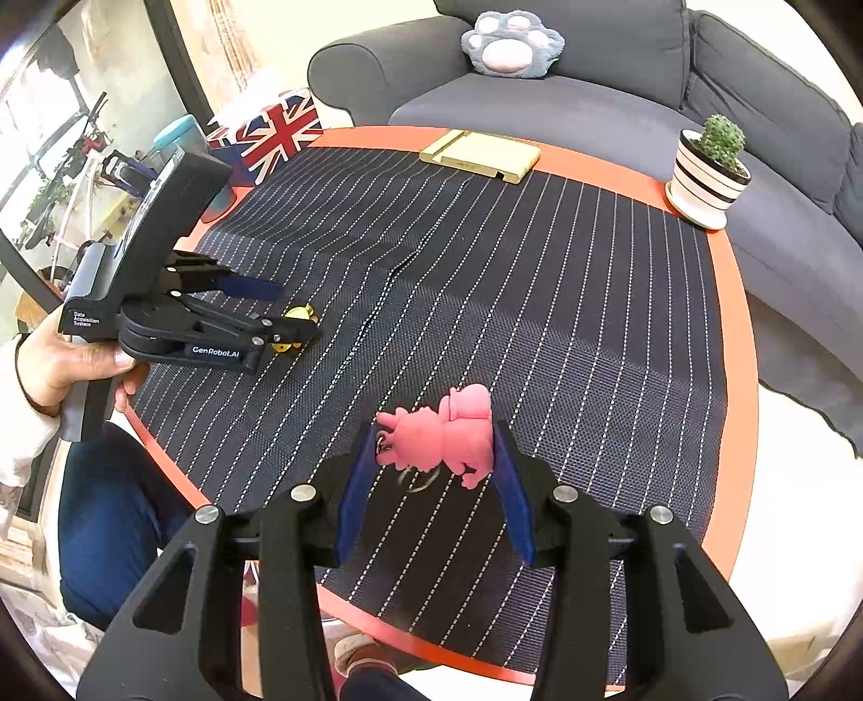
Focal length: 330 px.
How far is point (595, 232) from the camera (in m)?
0.27
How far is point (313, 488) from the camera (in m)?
0.08
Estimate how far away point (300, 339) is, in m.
0.22
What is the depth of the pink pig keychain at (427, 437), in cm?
11.9
